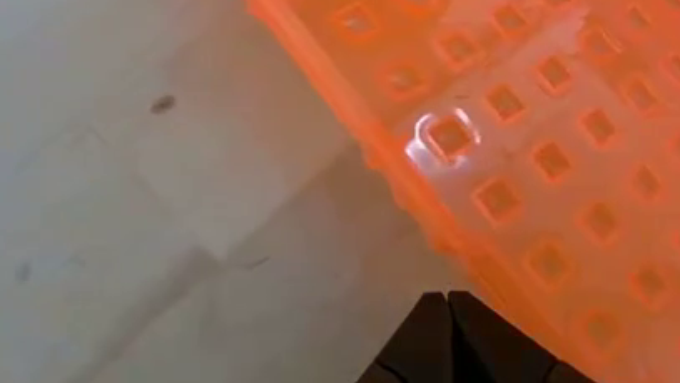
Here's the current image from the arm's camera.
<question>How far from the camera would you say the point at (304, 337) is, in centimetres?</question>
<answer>About 12.0cm</answer>
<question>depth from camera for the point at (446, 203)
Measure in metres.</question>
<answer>About 0.127m</answer>
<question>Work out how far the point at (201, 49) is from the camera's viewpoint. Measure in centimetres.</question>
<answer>About 14.1cm</answer>
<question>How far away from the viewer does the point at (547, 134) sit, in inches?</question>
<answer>About 5.3in</answer>
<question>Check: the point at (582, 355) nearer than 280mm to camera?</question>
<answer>Yep</answer>
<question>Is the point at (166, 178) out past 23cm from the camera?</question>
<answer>Nope</answer>
